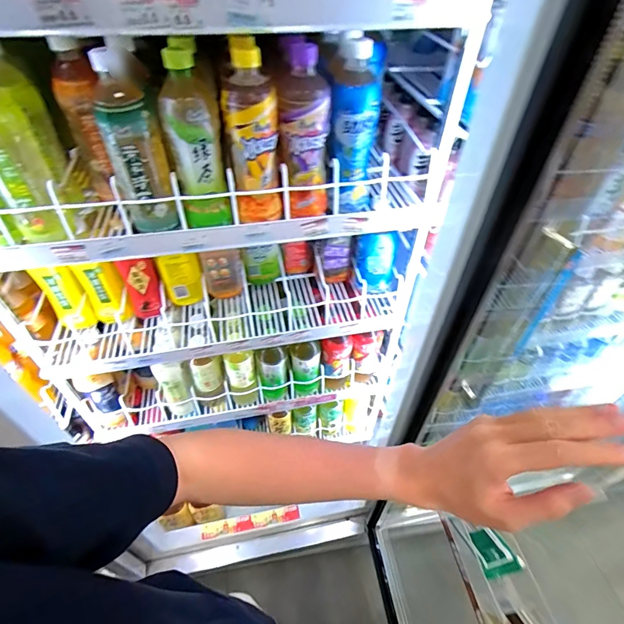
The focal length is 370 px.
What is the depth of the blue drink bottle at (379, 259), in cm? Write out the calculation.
Opposite edges: (375, 233), (375, 293)
Real size ≈ 12.5 cm
Size in pixels = 293 - 233 = 60 px
Depth = focal length · real size / size in pixels = 370 · 12.5 / 60 = 77.1 cm
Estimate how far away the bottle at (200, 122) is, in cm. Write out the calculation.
Opposite edges: (173, 44), (214, 226)
Real size ≈ 24.8 cm
Size in pixels = √((214 - 173)² + (226 - 44)²) = 187 px
Depth = focal length · real size / size in pixels = 370 · 24.8 / 187 = 49.1 cm
